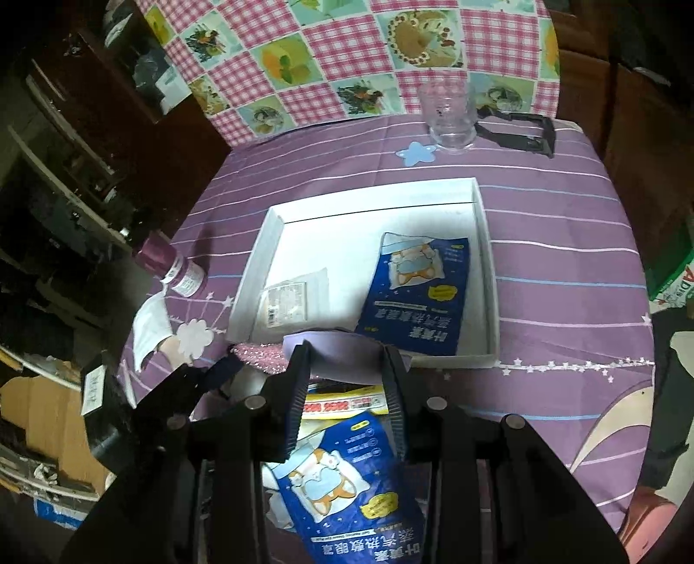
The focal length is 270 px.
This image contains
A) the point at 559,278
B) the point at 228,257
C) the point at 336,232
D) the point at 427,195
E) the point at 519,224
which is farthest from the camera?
the point at 228,257

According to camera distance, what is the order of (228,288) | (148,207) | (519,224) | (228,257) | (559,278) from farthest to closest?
(148,207), (228,257), (228,288), (519,224), (559,278)

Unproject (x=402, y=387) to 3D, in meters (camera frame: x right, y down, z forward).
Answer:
(0.021, 0.036, 0.089)

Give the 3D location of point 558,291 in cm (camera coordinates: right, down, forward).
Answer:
(21.0, 0.5, 19.8)

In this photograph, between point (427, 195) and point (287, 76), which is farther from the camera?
point (287, 76)

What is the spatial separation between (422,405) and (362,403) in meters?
0.092

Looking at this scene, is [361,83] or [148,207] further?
[148,207]

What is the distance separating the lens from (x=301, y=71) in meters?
0.376

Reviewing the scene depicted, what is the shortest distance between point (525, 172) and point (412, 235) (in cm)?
19.1

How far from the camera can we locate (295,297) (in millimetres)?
305

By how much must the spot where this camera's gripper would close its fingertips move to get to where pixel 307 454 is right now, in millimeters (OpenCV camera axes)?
(-27, 82, 30)

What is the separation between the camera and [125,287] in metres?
2.001

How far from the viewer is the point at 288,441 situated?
68 millimetres

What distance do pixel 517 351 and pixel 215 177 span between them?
746 millimetres

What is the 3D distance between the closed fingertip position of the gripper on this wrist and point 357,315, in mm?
142

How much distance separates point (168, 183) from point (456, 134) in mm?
1108

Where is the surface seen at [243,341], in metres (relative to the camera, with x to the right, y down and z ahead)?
(-0.118, 0.065, 0.294)

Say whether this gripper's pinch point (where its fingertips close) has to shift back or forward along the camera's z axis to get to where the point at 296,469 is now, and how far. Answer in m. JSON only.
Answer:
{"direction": "forward", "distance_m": 0.028}

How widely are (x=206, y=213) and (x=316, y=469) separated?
55.9 centimetres

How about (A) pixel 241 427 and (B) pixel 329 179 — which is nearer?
(A) pixel 241 427

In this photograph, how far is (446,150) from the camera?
13.50 inches

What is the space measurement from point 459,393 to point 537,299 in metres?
0.117

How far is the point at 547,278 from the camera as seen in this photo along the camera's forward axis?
0.685 ft

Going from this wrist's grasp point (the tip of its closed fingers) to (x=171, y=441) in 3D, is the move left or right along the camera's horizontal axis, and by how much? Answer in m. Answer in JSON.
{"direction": "left", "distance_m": 0.054}

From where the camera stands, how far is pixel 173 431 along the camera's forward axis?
62 millimetres

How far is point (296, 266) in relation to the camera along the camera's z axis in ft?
1.096

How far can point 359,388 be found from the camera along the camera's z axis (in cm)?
17.2
